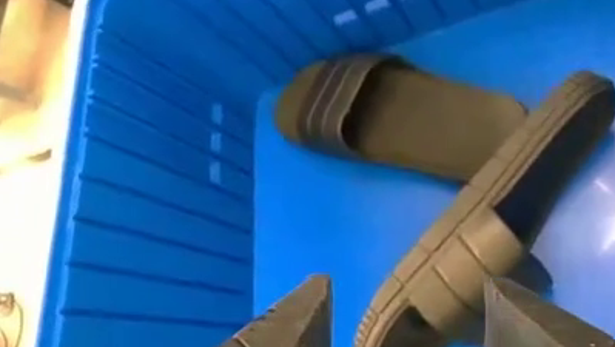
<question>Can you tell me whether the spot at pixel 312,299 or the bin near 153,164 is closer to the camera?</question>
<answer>The spot at pixel 312,299</answer>
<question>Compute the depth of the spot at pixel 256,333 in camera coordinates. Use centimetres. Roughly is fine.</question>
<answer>8 centimeters</answer>
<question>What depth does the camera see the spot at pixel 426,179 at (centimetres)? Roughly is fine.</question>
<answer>42 centimeters</answer>
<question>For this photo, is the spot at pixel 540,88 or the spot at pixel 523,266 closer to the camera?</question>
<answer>The spot at pixel 523,266</answer>
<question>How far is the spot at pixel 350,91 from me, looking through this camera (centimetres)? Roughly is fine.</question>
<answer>44 centimeters</answer>
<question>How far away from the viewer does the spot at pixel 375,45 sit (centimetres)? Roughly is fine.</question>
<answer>49 centimeters</answer>
